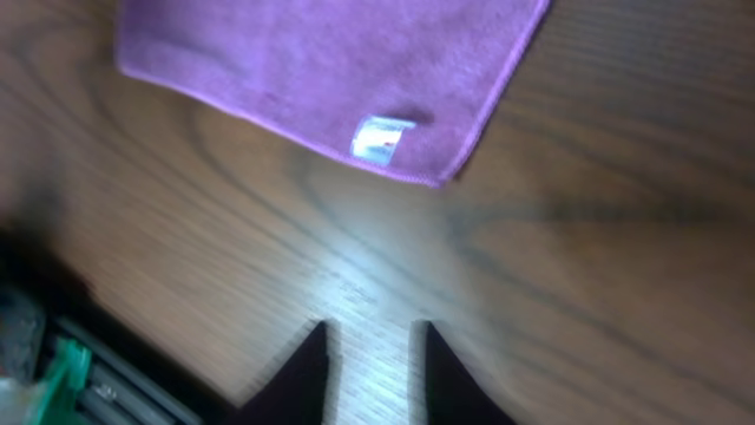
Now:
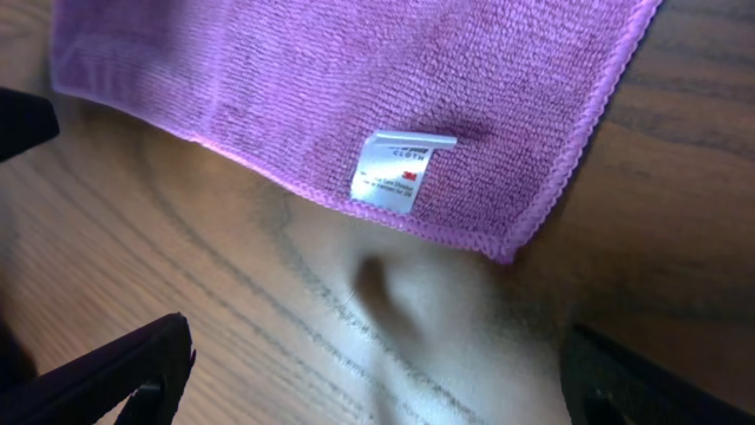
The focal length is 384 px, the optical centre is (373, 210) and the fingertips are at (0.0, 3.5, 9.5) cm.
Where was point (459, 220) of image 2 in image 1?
[415, 168]
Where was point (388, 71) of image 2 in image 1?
[378, 81]
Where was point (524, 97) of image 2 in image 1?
[452, 102]
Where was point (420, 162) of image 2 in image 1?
[395, 135]
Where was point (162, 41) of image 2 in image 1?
[218, 47]
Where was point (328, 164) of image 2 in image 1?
[340, 135]
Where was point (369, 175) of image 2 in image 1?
[365, 143]
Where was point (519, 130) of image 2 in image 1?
[449, 120]
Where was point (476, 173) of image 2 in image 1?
[426, 142]
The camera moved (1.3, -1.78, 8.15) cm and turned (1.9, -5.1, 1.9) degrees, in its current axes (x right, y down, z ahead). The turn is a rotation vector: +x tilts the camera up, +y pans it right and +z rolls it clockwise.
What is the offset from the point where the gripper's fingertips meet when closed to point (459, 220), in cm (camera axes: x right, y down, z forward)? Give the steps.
Match in image 1: (415, 168)
Lens distortion: small
With the camera's turn undone = (415, 168) rotated by (-1.9, 5.1, -1.9) degrees = (449, 178)
Shift in y = 178 − 220 = -42 px
Pixels from centre = 178 − 210 = -32 px
Depth = (focal length × move down − pixels from centre × move ahead) / shift = (384 × (-1.78) − (-32) × 8.15) / (-42) = (-683.52 − (-260.8)) / (-42) = -422.72 / (-42) = 10.1 cm
Right of the camera = (x − centre x) × depth / focal length = (459 − 373) × 10.1 / 384 = 2.3 cm
Down from the camera = (y − centre y) × depth / focal length = (220 − 210) × 10.1 / 384 = 0.3 cm
Offset = (right, down, depth) − fingertips = (2.3, 0.3, 10.1) − (0.0, 3.5, 9.5) = (2.3, -3.2, 0.6) cm
Is that point where the fingertips would close? no
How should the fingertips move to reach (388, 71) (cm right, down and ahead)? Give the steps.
Match in image 1: (378, 81)
Lens distortion: small
With the camera's turn undone = (378, 81) rotated by (-1.9, 5.1, -1.9) degrees = (408, 94)
Shift in y = 94 − 71 = 23 px
Pixels from centre = 94 − 210 = -116 px
Depth = (focal length × move down − pixels from centre × move ahead) / shift = (384 × (-1.78) − (-116) × 8.15) / 23 = (-683.52 − (-945.4)) / 23 = 261.88 / 23 = 11.4 cm
Right of the camera = (x − centre x) × depth / focal length = (388 − 373) × 11.4 / 384 = 0.4 cm
Down from the camera = (y − centre y) × depth / focal length = (71 − 210) × 11.4 / 384 = -4.1 cm
Offset = (right, down, depth) − fingertips = (0.4, -4.1, 11.4) − (0.0, 3.5, 9.5) = (0.4, -7.6, 1.9) cm
Is that point where the fingertips would close? no
